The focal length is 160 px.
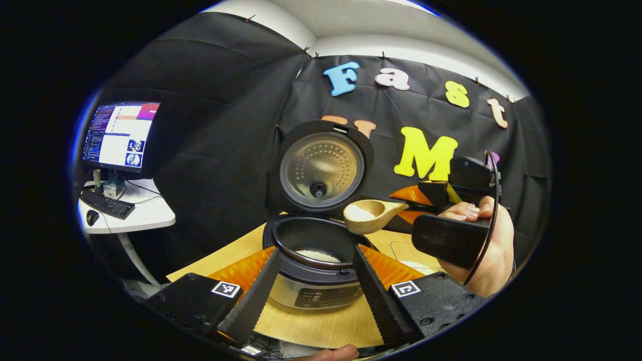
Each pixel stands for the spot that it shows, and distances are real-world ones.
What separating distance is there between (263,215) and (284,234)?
76.8 cm

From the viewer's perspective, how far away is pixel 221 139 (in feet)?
2.323

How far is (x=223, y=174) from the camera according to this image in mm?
761

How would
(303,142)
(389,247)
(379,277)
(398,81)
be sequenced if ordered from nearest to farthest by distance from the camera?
(379,277) → (303,142) → (389,247) → (398,81)

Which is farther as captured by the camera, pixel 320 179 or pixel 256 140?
pixel 256 140

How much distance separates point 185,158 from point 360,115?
3.212ft

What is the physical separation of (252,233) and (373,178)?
2.053 feet

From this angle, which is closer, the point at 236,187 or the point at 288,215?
the point at 288,215

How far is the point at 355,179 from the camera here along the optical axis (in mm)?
373

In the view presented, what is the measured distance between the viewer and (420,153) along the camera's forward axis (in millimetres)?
690

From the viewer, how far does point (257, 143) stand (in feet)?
2.890

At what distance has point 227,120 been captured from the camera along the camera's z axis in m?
0.698

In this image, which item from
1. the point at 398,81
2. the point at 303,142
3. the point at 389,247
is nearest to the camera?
the point at 303,142

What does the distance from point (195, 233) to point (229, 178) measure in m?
0.437

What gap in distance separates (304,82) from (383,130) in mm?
694

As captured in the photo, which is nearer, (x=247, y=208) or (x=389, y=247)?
(x=389, y=247)

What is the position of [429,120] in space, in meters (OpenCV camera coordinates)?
(0.607, -0.380, 0.661)

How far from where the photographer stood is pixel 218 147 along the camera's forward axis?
70.4 centimetres

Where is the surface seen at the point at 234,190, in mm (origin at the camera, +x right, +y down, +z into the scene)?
(-480, 55, 832)

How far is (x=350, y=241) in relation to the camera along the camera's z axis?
0.331m

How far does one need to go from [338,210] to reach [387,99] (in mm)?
812

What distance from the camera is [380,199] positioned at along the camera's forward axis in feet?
2.512

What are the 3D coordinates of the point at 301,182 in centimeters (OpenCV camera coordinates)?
(-3.8, 0.2, 35.2)
